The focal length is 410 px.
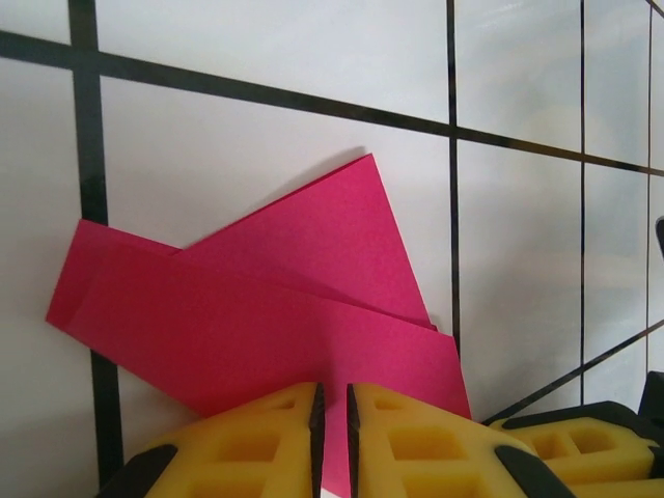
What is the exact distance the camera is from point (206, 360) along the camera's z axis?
79mm

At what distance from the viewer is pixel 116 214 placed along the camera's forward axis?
7.0 cm

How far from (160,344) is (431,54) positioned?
0.11 metres

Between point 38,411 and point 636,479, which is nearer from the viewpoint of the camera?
point 38,411

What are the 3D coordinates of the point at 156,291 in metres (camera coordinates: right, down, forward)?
(-0.031, 0.007, 0.073)

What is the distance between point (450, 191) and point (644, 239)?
0.646 feet

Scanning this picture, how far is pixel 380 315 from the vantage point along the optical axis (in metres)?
0.10

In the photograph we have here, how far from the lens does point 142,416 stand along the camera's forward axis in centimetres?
7.3

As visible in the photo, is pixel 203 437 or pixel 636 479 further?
pixel 636 479

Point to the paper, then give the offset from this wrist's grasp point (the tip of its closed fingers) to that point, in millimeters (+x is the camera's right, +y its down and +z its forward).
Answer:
[280, 311], offset (-12, -21, -6)

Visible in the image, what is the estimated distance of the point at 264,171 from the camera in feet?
0.29

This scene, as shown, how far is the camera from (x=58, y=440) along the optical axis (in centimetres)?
6.6

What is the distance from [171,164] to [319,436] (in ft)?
0.19

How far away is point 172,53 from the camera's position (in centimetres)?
7.5

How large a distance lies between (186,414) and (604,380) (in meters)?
0.22

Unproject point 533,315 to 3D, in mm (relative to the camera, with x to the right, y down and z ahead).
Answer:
(81, 26, 163)

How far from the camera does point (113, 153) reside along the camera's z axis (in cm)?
7.0

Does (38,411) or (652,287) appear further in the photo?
(652,287)
